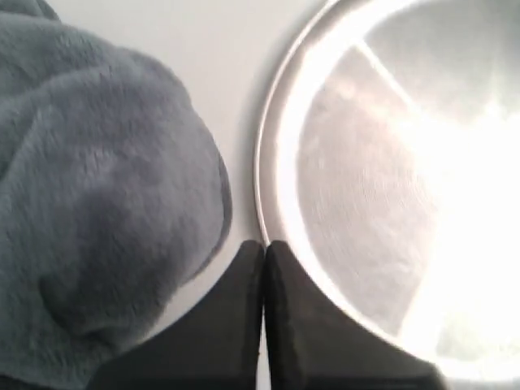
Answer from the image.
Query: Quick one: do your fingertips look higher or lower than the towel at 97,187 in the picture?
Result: The fingertips are lower in the picture.
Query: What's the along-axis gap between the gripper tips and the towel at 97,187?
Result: 5.2cm or so.
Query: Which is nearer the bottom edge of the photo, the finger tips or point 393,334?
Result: Point 393,334 is nearer the bottom of the photo than the finger tips.
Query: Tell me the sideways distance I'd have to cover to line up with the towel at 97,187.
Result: 6.7cm to the left, more or less.
